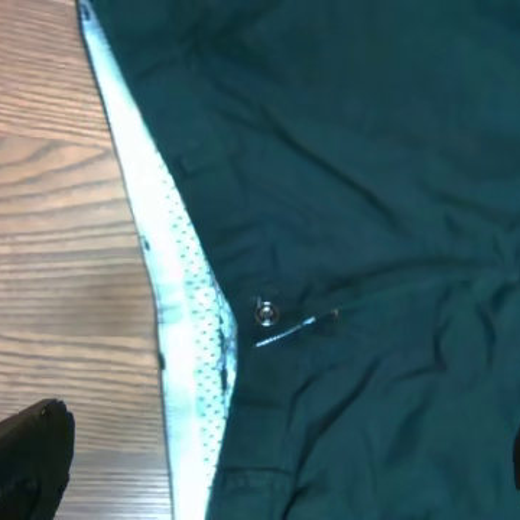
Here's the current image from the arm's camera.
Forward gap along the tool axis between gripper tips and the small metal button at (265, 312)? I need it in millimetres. 204
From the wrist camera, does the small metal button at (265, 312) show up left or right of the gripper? left
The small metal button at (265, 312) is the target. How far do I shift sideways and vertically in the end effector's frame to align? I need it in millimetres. left by 23, down by 102
